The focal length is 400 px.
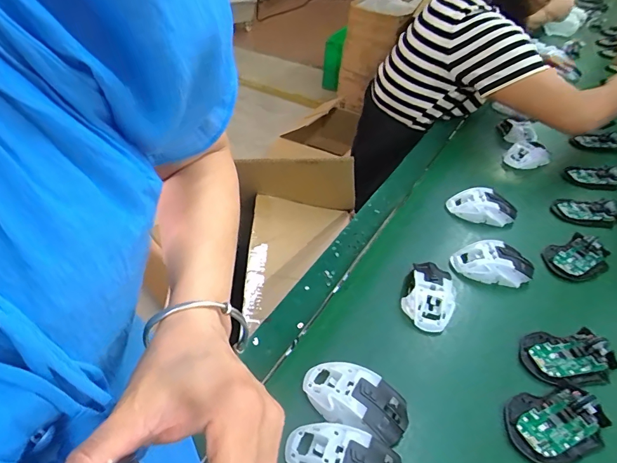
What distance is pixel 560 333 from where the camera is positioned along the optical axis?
53.5 cm

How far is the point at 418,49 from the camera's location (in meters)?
0.932

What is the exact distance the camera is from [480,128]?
3.218 ft

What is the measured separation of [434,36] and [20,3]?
3.002 ft

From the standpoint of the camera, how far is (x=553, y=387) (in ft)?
1.572

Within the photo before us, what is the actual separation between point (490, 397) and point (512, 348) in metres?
0.085

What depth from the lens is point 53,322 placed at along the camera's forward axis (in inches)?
6.18

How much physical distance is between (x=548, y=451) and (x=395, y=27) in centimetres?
185.7

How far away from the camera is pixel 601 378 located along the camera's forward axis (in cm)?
49.7

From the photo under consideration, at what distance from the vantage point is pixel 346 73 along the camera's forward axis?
7.120ft

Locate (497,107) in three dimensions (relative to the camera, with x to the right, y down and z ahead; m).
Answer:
(0.444, -0.292, 0.984)

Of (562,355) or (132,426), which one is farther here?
(562,355)

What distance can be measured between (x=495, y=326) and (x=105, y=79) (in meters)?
0.547

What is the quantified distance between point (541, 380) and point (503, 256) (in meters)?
0.180

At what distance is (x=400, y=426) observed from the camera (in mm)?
423

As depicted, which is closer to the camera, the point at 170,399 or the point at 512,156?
the point at 170,399

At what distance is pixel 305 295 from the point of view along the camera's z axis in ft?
1.859

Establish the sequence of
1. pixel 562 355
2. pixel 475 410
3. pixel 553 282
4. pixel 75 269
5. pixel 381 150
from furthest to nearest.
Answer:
pixel 381 150
pixel 553 282
pixel 562 355
pixel 475 410
pixel 75 269

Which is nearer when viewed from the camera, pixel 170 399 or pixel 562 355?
pixel 170 399

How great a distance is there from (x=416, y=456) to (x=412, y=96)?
0.791 metres

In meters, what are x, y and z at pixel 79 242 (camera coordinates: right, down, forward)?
(-0.095, 0.005, 0.159)

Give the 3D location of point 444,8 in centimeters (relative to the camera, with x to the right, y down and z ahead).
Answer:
(28.6, -47.2, 87.9)

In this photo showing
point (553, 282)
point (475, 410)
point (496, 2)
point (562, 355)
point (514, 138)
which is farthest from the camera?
point (514, 138)
